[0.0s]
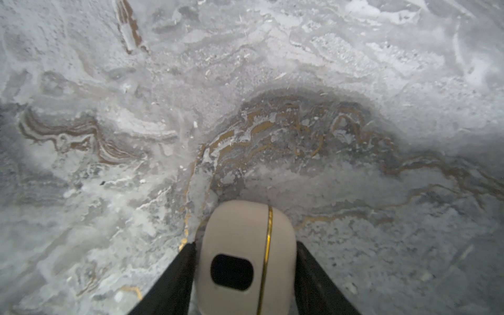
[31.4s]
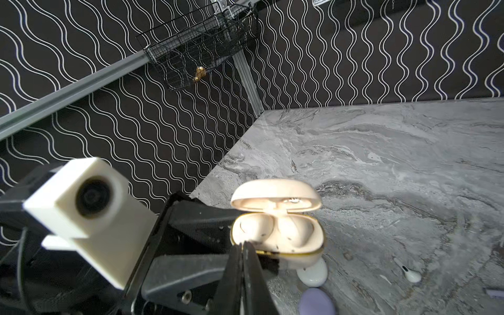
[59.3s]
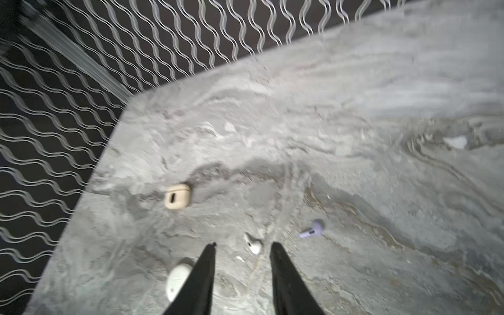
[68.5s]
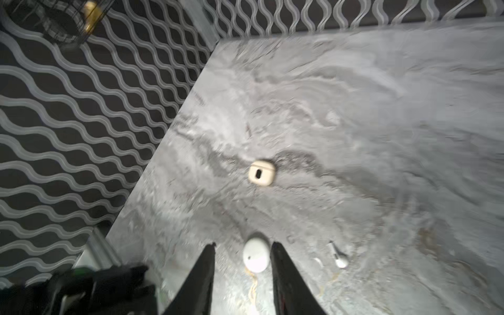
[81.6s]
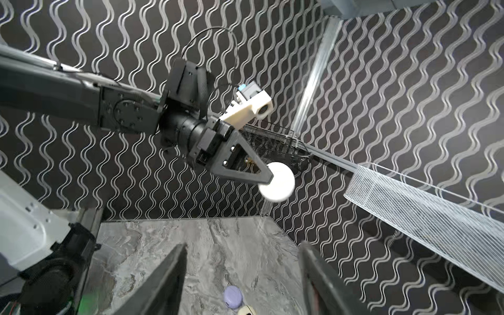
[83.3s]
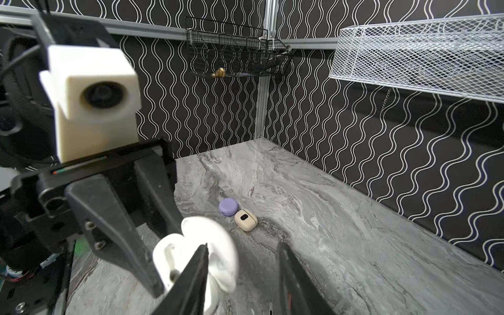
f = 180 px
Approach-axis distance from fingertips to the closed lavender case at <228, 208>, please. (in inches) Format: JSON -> {"estimate_in": 10.9}
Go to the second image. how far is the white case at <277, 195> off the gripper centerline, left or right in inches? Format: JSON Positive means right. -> {"right_in": 0.8}
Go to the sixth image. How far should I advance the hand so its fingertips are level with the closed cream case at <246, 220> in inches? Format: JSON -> {"estimate_in": 9.4}
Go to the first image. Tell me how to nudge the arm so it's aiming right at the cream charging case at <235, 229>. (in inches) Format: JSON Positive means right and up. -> {"right_in": -0.1, "up_in": 0.8}
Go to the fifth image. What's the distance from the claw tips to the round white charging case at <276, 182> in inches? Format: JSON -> {"estimate_in": 5.7}
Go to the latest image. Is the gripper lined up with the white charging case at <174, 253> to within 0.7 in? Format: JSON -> {"estimate": false}
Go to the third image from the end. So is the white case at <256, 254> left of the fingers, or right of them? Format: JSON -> {"estimate": "right"}
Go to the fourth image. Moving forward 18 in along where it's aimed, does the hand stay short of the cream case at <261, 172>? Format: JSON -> {"estimate": false}
